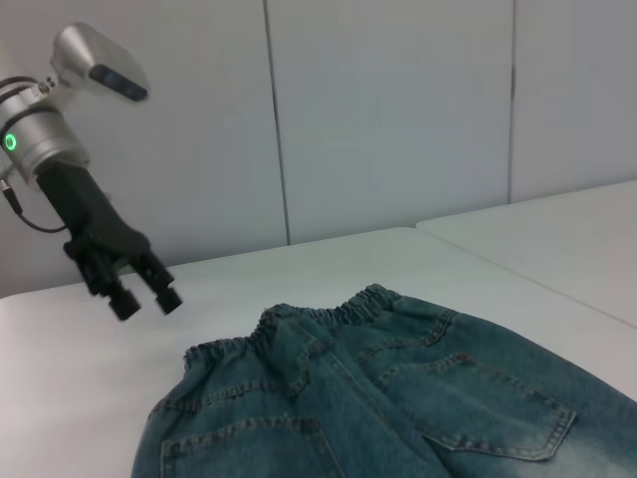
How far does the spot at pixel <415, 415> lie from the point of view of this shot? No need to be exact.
17 inches

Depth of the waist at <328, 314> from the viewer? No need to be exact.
23 inches

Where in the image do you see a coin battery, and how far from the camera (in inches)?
no coin battery in view

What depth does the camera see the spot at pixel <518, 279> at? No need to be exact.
27 inches

